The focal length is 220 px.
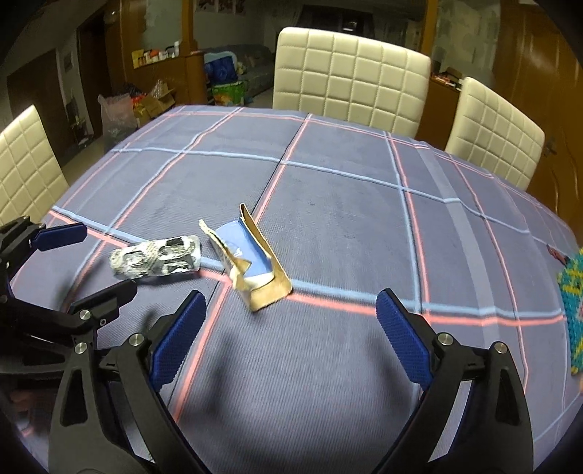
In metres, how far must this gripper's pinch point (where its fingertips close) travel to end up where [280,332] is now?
0.033

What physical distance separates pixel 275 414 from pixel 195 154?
31.1cm

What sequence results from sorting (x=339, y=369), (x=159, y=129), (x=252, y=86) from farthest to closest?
(x=252, y=86), (x=159, y=129), (x=339, y=369)

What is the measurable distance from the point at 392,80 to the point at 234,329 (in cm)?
60.2

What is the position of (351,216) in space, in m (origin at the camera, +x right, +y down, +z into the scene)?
(0.061, -0.018, 0.219)

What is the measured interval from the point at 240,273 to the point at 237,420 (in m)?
0.095

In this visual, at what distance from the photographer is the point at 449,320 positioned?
145 millimetres

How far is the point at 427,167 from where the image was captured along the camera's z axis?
31.0 centimetres

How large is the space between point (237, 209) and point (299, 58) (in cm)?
47.0

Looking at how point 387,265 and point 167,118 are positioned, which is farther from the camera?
point 167,118

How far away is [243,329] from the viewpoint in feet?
0.459

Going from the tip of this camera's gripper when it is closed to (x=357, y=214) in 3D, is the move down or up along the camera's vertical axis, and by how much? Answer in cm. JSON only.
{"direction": "up", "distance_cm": 5.6}

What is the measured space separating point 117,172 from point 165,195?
0.451ft

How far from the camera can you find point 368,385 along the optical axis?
0.382 ft

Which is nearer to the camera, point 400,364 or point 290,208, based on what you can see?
point 400,364

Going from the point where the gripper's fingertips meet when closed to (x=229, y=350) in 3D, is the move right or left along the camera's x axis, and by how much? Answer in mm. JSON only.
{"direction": "left", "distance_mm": 41}

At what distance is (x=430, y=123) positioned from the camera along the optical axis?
1358 mm

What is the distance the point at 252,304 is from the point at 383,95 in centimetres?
56.4

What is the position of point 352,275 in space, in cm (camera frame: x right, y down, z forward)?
(4.9, 3.3, 17.3)

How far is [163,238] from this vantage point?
18.5 cm

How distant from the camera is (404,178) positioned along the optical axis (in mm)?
276

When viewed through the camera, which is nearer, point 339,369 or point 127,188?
point 339,369

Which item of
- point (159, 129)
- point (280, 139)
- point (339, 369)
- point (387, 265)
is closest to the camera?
point (339, 369)

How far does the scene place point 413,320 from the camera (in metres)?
0.082

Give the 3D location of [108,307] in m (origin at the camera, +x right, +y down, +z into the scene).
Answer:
(-0.107, 0.043, 0.093)

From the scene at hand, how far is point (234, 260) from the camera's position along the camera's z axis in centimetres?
14.3

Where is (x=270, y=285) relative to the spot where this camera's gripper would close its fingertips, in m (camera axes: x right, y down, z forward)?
(-0.016, 0.002, 0.033)
